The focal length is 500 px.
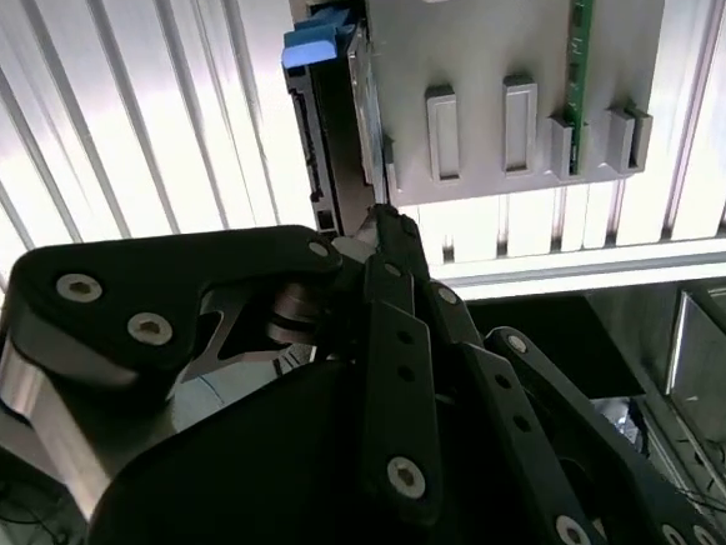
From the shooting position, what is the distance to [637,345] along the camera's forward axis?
1.484 metres

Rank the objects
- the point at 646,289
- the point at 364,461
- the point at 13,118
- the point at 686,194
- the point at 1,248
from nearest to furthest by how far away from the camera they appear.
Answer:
the point at 364,461 → the point at 13,118 → the point at 686,194 → the point at 1,248 → the point at 646,289

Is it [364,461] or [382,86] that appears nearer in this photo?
[364,461]

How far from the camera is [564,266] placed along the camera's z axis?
0.383 metres

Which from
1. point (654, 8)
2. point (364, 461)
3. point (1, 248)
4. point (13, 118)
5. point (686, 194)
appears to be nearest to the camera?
point (364, 461)

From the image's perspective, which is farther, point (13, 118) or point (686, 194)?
point (686, 194)

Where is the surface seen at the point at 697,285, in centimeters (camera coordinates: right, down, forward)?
(80.2, 3.1, 118.8)

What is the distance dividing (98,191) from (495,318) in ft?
3.816

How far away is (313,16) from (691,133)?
0.838 ft

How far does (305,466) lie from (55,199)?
367 millimetres

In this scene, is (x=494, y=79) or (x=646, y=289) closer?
(x=494, y=79)

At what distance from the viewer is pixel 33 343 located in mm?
71

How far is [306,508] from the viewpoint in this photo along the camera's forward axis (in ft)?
0.208

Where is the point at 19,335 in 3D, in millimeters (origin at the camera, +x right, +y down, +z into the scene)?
(-51, 9, 72)

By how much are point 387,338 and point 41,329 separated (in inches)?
2.16

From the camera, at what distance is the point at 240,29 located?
293 mm

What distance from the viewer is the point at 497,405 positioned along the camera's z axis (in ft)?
0.283

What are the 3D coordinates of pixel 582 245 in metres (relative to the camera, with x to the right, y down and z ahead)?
(0.163, -0.020, 0.369)

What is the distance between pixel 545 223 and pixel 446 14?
16.0 centimetres

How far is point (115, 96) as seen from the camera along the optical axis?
0.314 meters

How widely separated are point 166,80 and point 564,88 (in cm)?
24.7

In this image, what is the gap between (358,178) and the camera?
0.178 metres

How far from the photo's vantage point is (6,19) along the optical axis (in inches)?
11.44
